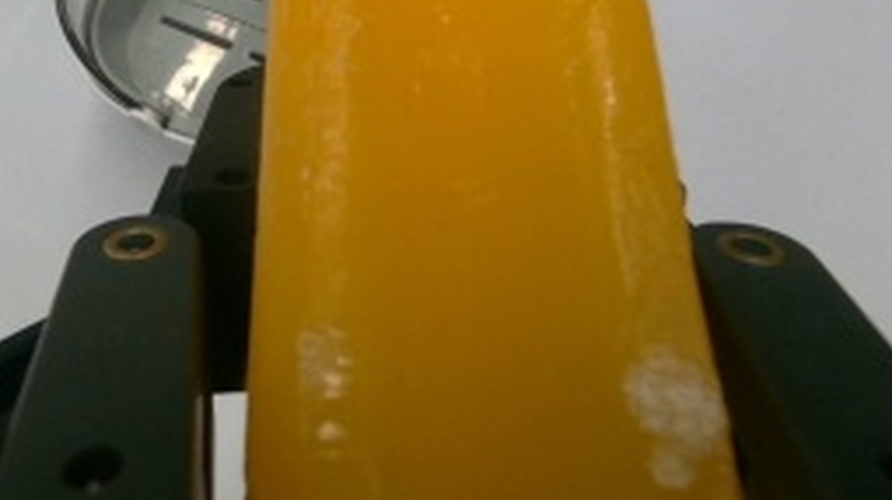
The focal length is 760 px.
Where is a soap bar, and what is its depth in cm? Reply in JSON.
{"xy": [487, 410], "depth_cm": 6.4}
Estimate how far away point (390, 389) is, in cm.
6.4
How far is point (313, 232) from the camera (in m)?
0.070
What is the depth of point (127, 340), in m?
0.065
